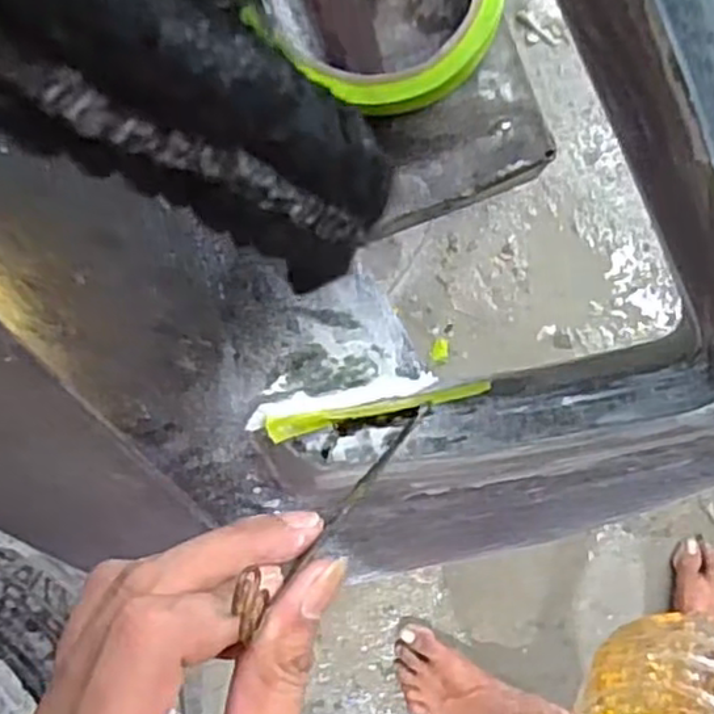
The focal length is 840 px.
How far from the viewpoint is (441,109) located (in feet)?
1.028

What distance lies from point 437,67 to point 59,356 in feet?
0.532

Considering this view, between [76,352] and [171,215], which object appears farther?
[76,352]

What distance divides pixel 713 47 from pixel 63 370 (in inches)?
8.97

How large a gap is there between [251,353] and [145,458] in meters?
0.071

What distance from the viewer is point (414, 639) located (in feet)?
3.299

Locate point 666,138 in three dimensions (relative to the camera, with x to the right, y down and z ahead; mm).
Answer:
(78, -55, 209)

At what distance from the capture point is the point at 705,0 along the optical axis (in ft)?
0.610

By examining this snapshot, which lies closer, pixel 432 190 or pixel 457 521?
pixel 432 190

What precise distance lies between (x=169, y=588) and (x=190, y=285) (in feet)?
0.339

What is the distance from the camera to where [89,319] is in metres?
0.292

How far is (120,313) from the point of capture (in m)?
0.291

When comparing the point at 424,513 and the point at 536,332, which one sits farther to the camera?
the point at 536,332

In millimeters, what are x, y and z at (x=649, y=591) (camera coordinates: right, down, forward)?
(355, 286, 980)

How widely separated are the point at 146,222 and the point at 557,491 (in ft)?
0.682

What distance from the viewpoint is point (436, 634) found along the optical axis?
100.2cm

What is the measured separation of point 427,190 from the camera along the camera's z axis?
31.2 cm

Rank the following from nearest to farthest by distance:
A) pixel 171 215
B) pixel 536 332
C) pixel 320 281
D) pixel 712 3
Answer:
pixel 712 3 < pixel 171 215 < pixel 320 281 < pixel 536 332

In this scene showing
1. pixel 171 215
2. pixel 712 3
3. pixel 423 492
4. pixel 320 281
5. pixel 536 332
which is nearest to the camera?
pixel 712 3

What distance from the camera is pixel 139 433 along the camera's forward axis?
332 millimetres

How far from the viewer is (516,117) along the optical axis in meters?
0.309

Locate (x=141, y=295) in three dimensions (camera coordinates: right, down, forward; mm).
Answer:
(-69, -19, 287)

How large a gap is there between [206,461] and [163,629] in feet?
0.486
